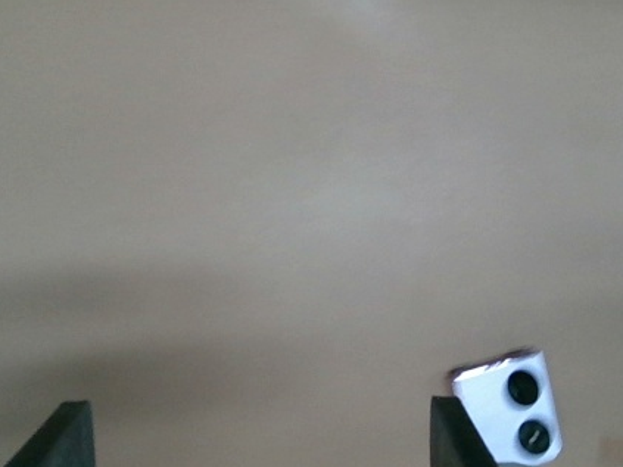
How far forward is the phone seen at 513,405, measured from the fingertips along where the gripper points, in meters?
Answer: Close to 0.274 m.
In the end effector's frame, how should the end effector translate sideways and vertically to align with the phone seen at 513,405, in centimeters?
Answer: Shift 17.8 cm right and 13.0 cm down.
